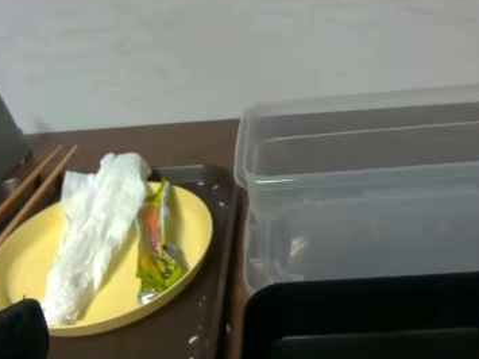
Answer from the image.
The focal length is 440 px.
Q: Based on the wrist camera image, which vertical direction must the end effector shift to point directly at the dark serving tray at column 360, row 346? Down
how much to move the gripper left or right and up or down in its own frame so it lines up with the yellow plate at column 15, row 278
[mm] 200mm left, 151mm down
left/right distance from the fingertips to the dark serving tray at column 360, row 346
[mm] 66mm right
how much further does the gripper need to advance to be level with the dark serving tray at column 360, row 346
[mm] Approximately 139mm
